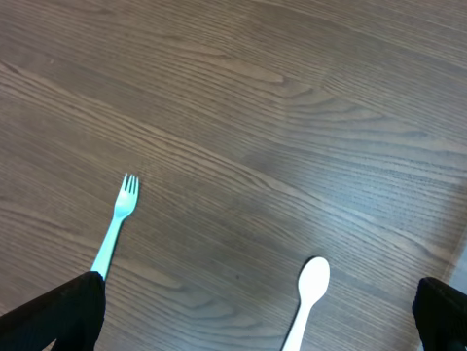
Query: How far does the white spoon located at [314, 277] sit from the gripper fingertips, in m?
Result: 0.286 m, roughly.
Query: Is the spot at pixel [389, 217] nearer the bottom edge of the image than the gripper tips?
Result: No.
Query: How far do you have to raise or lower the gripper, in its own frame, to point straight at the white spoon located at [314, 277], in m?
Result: Go 0.191 m down.
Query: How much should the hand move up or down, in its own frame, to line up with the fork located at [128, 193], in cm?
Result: The gripper should go 11.8 cm down.
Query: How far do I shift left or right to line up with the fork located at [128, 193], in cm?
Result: Looks like 16.6 cm left.
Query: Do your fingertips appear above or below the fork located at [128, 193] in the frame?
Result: In the frame, the fingertips are below the fork located at [128, 193].
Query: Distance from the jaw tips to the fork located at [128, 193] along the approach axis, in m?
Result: About 0.269 m, forward only.
